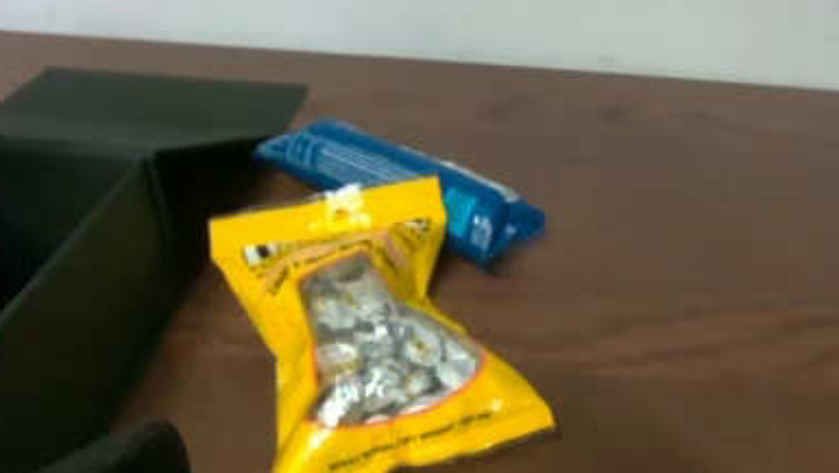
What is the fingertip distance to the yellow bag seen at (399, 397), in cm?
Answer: 18 cm
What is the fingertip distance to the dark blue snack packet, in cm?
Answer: 33 cm
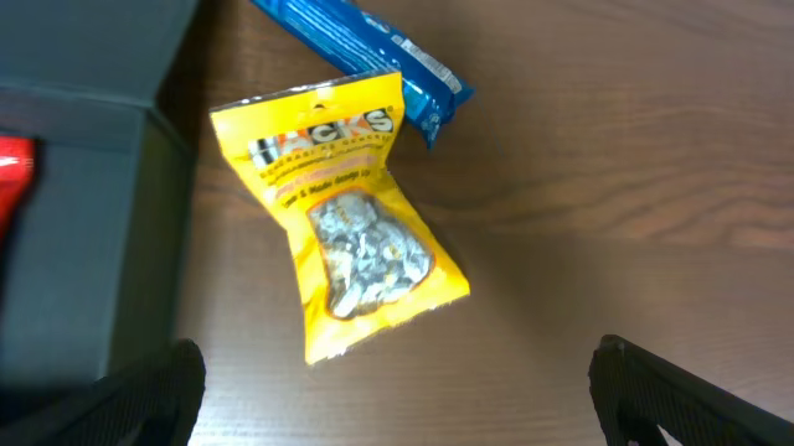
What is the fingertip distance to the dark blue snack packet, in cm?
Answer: 22 cm
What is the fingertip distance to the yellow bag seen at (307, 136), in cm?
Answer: 17 cm
